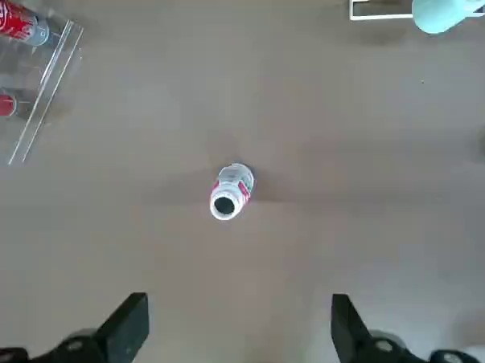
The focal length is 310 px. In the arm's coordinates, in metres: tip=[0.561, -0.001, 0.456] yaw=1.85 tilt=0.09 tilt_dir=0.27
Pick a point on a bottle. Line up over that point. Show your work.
Bottle: pixel (229, 191)
Where the gripper would land: (258, 171)
Gap right in the picture: about -0.036 m
Gap up in the picture: about -0.003 m
Picture right, in the arm's axes = (cos(yaw), sin(yaw)) = (cos(1.85), sin(1.85)) = (-0.276, 0.961)
Picture up, in the arm's axes = (-sin(yaw), cos(yaw)) = (-0.961, -0.276)
Move = gap right * picture right + gap up * picture up = -0.036 * (-0.276, 0.961) + (-0.003) * (-0.961, -0.276) = (0.013, -0.034) m
New position = tip + move = (0.561, -0.001) + (0.013, -0.034) = (0.574, -0.035) m
Length of the move = sqrt(0.013^2 + (-0.034)^2) = 0.036 m
Lined up before moving (within 0.02 m)? 0.036 >= 0.02, so no
